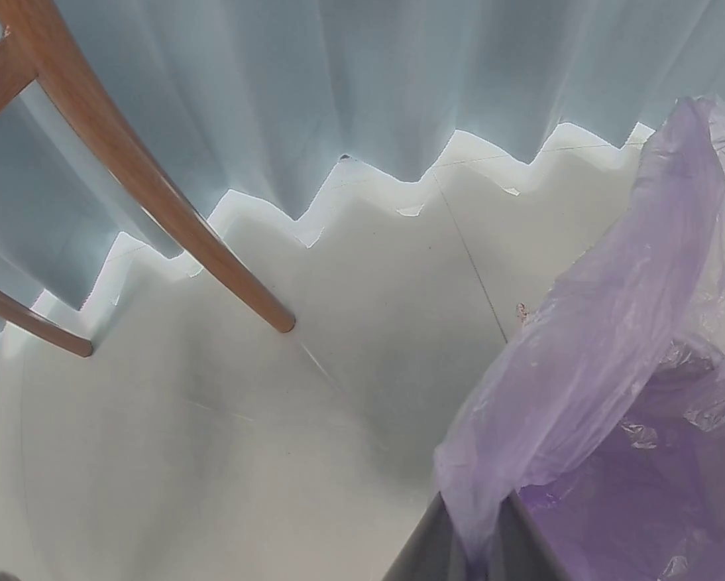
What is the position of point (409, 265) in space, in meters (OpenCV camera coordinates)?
(0.064, -0.035, 0.475)

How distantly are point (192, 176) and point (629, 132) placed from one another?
0.722 metres

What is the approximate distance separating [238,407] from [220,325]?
0.119 m

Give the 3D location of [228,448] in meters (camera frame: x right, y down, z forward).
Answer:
(-0.173, 0.187, 0.401)

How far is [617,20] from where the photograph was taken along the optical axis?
0.327 meters

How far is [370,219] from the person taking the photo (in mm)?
522

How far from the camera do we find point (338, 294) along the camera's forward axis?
47.1 centimetres

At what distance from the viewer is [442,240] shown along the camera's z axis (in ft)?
1.597

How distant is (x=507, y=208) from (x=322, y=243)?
29.0 centimetres

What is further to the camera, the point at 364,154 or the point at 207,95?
the point at 364,154

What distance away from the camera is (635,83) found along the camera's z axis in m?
0.390

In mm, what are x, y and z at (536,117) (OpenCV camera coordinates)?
(239, -262, 428)

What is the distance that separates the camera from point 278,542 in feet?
1.121

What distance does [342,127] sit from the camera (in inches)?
19.02

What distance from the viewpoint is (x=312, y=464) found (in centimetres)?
37.6

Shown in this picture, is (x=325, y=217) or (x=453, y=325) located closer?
(x=453, y=325)

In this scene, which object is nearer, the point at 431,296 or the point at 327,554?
the point at 327,554

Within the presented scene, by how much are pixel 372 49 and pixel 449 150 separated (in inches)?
10.54

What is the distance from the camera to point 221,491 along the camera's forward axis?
0.379 metres

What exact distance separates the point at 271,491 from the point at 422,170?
46.5cm

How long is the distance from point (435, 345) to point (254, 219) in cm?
35.0
